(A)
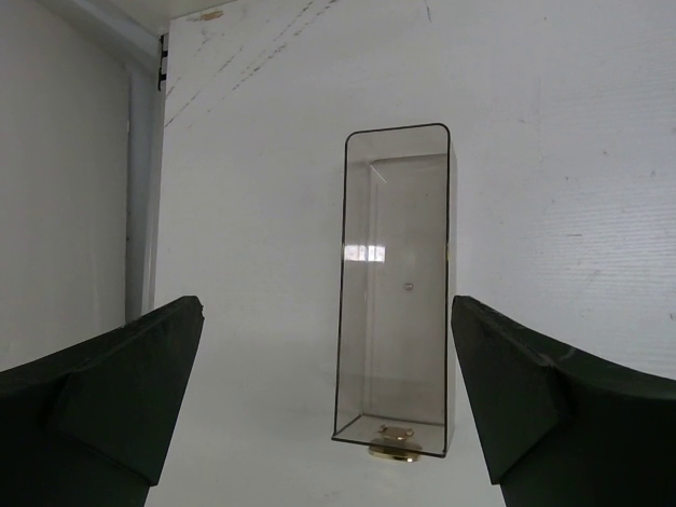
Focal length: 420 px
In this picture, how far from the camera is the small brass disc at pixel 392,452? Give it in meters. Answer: ~0.297m
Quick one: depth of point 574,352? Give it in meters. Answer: ~0.091m
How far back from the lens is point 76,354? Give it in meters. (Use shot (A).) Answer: ~0.091m
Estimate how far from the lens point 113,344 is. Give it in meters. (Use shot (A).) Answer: ~0.097m
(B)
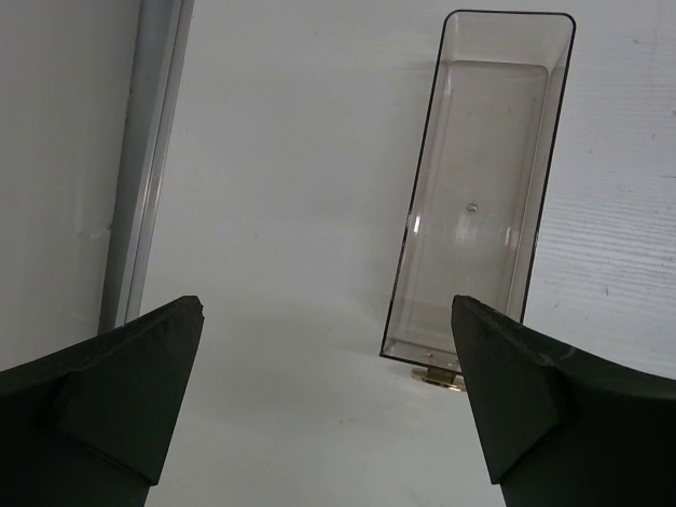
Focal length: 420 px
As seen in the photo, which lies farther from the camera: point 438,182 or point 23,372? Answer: point 438,182
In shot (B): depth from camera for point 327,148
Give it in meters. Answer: ~0.347m
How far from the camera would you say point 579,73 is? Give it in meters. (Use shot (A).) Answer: ~0.324m
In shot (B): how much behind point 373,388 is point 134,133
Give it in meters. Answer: ~0.139m
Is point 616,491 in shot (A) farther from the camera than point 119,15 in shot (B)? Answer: no
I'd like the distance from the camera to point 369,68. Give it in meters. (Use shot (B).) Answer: ~0.344m
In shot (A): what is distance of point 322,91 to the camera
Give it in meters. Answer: ~0.403m
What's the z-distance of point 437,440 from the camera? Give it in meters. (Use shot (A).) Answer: ~0.306m
